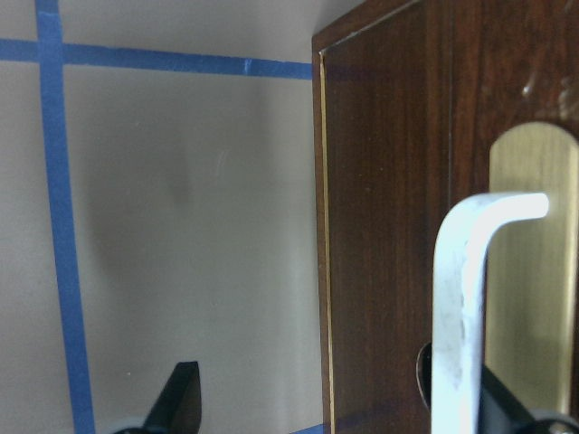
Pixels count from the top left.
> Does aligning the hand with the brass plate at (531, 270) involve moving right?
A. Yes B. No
A
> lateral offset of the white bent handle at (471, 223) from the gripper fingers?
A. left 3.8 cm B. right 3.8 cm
B
